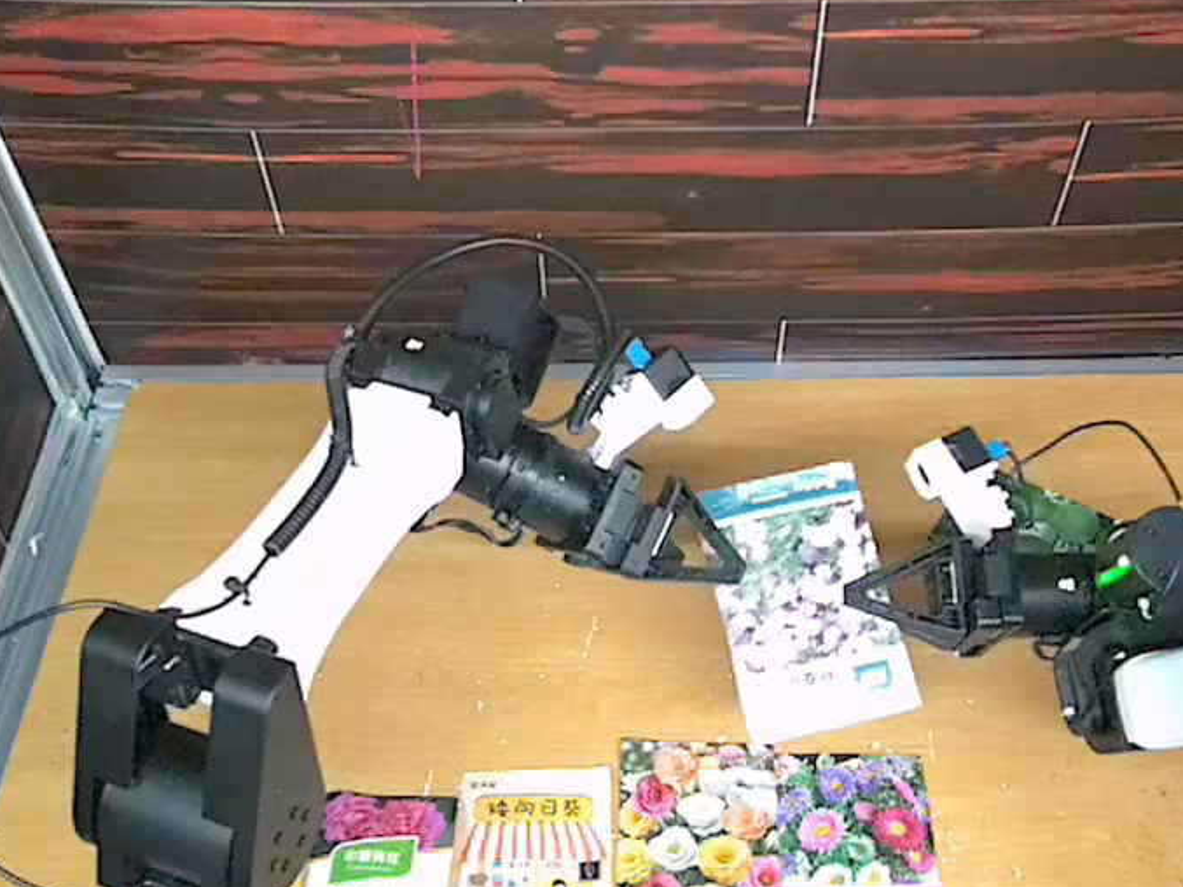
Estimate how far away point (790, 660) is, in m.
0.826
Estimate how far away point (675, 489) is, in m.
0.747
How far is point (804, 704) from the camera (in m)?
0.823
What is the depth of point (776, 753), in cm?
97.0
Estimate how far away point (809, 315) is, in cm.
120.7
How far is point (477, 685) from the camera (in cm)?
101.2
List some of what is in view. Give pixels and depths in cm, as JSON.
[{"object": "aster flower seed packet", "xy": [858, 830], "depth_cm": 93.7}]
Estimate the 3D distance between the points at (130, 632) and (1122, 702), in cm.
56.9
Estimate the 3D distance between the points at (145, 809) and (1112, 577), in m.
0.564
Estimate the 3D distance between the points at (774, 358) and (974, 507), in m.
0.418
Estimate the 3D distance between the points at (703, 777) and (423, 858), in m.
0.212
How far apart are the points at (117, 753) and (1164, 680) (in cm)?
56.3
